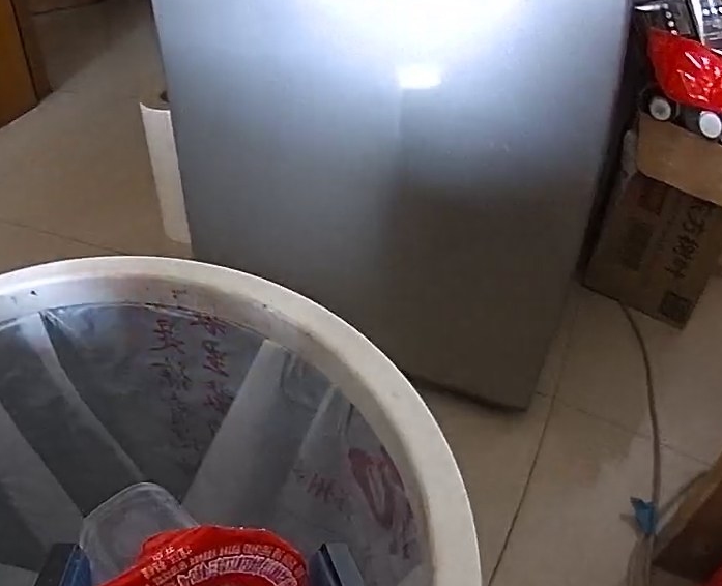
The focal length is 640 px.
The depth of pixel (240,97) is 645 mm.
Depth comparison of pixel (327,320) and pixel (164,54): the farther is pixel (164,54).
The estimated depth of pixel (595,537) from the camera is 657 mm.
Looking through the camera, pixel (133,440) is about 264 mm away.
In this image, the depth of pixel (220,388) is roughly 238 mm.
Pixel (133,440) lies at a distance from pixel (240,97) of about 468 mm.
Pixel (194,472) lies at roughly 268 mm from the camera.
